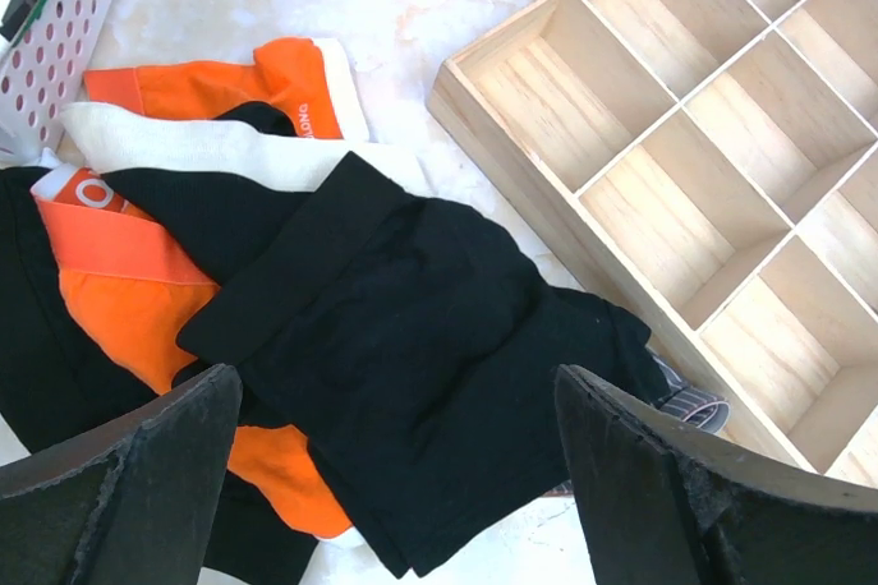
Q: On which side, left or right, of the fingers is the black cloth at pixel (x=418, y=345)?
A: Looks like right.
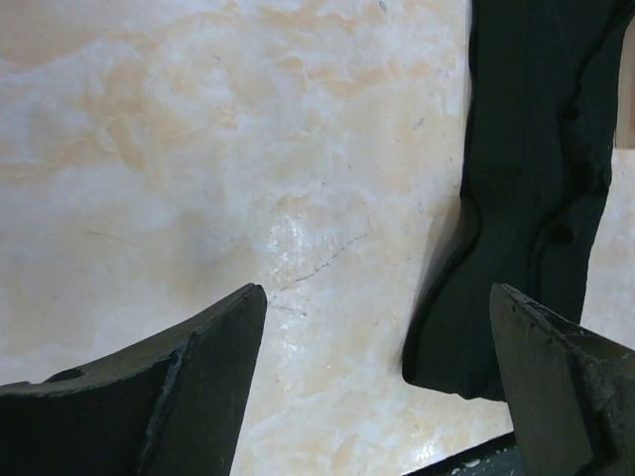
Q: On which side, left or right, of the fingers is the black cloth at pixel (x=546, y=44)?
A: Looks like right.
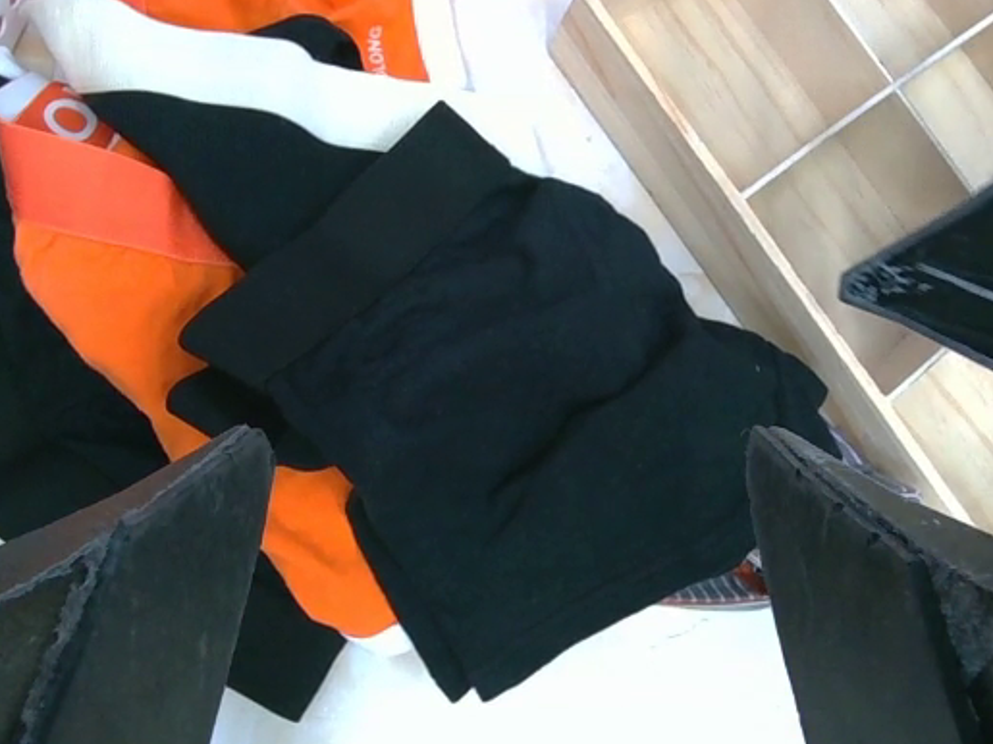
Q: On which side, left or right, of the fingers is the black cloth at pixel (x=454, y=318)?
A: Looks like left.
